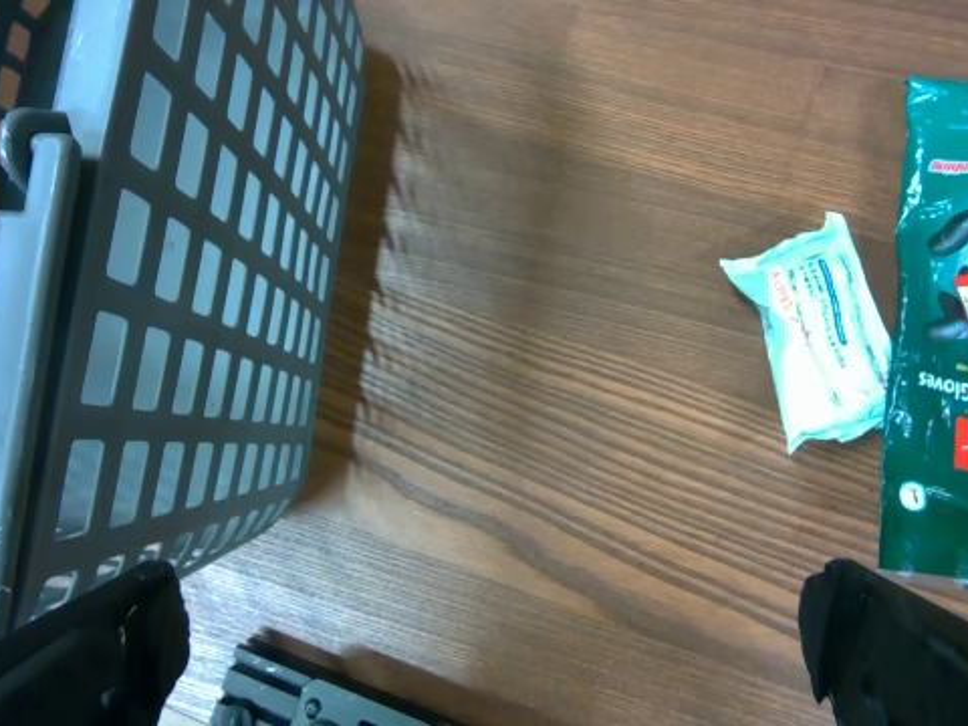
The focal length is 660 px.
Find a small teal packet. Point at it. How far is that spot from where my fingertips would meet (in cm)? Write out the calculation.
Where the fingertips would meet: at (497, 596), depth ≈ 9.5 cm
Small teal packet: at (805, 285), depth ≈ 36.3 cm
Forward = object depth - fingertip depth = 36.3 - 9.5 = 26.8 cm
Right of the fingertips ≈ 16.9 cm
Down from the fingertips ≈ -7.8 cm
Total distance = √(forward² + right² + down²) = √(26.8² + 16.9² + (-7.8)²) = 32.6 cm
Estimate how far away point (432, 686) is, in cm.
39.0
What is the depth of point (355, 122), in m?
0.41
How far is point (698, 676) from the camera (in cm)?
37.3
